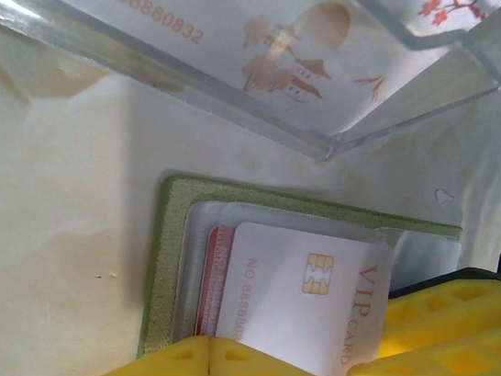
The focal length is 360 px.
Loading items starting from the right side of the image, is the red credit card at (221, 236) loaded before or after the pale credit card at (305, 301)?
after

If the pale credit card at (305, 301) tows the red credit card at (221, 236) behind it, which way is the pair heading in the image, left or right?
right

